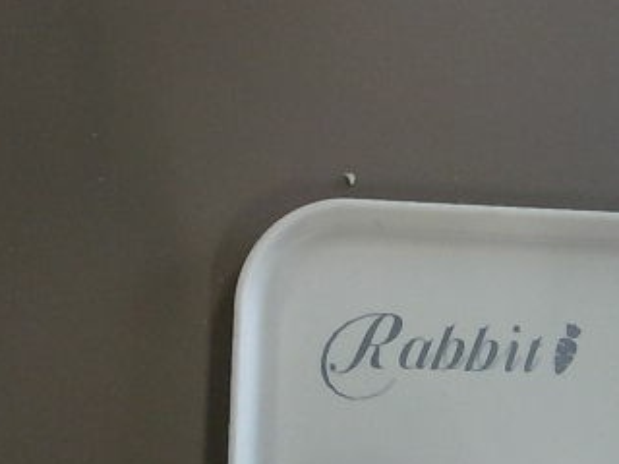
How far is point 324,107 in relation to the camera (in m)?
0.300

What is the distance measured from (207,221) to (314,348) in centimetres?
5.3

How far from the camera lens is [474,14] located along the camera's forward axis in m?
0.311

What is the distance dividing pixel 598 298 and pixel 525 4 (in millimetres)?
105

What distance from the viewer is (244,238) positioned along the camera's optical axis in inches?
11.49

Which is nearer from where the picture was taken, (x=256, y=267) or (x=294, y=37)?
(x=256, y=267)

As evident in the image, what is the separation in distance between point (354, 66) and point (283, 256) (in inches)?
2.74

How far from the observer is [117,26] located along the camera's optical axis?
29.2cm

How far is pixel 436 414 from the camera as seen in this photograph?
295 mm

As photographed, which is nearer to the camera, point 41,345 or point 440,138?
point 41,345

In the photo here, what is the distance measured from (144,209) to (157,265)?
1.8 centimetres

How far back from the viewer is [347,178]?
299mm

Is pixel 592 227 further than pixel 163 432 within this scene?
Yes

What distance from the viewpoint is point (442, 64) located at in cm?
30.8

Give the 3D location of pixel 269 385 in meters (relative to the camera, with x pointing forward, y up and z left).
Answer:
(0.287, -0.048, 0.013)

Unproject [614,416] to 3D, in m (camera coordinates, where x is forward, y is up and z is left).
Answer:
(0.304, -0.061, -0.101)

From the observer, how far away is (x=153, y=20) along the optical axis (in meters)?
0.294

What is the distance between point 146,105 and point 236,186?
0.130ft

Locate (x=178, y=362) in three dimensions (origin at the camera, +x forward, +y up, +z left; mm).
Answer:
(285, -41, 41)

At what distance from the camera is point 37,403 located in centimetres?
27.7

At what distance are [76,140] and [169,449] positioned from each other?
0.102 meters
